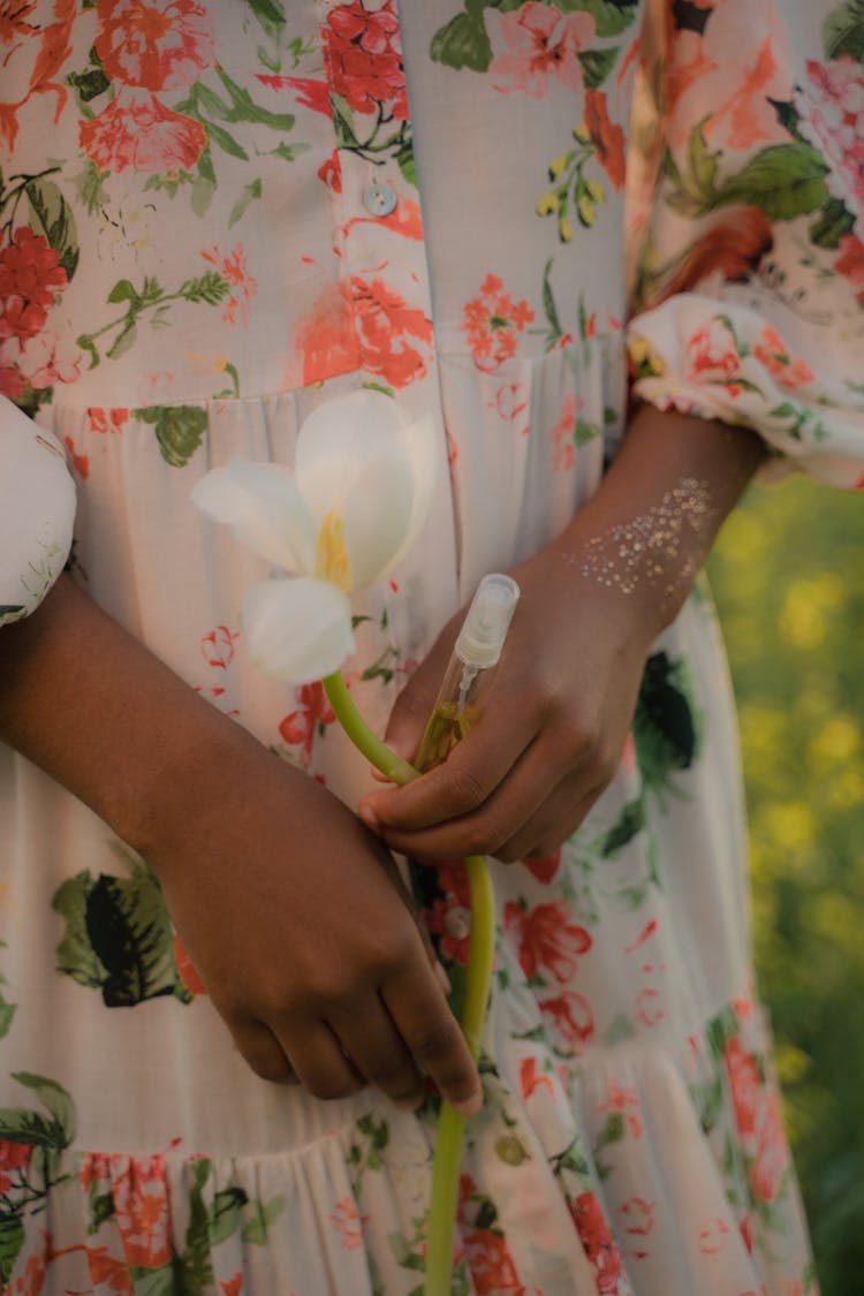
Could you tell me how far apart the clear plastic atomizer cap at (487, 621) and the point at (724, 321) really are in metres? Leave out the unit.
0.221
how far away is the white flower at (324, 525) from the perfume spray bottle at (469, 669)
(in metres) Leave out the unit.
0.066
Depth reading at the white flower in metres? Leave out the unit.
0.456
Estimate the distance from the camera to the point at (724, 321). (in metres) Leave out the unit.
0.646
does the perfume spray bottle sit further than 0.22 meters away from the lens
yes
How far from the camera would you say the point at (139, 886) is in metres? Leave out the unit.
0.585
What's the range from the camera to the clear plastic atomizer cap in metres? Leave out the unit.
0.474
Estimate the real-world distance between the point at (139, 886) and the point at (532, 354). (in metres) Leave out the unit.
0.217
